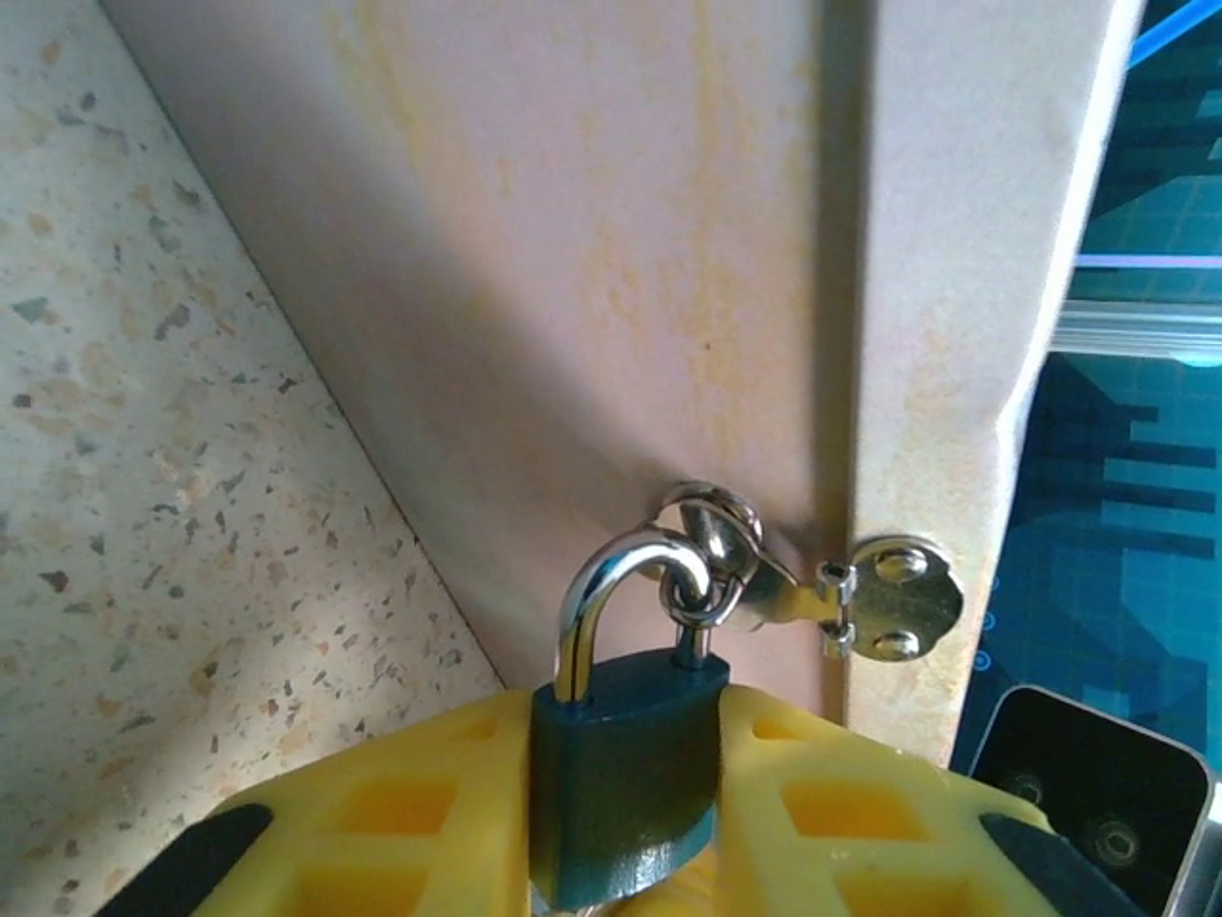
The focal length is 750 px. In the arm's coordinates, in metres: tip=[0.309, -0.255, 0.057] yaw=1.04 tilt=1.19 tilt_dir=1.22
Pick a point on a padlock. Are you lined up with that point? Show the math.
Padlock: pixel (625, 730)
Where the gripper would land if lowered vertically: (621, 730)
Gap right in the image ≈ -0.008 m
Gap up in the image ≈ 0.008 m
Image right, in the arm's axes = (cos(yaw), sin(yaw)) = (cos(1.04), sin(1.04)) = (0.506, 0.862)
Image up, in the arm's axes = (-sin(yaw), cos(yaw)) = (-0.862, 0.506)
Move = gap right × image right + gap up × image up = -0.008 × (0.506, 0.862) + 0.008 × (-0.862, 0.506) = (-0.011, -0.003) m
New position = tip + move = (0.309, -0.255) + (-0.011, -0.003) = (0.298, -0.258) m
Distance to move = √((-0.011)² + (-0.003)²) = 0.011 m
Lined up (within 0.02 m)? 0.011 < 0.02, so yes
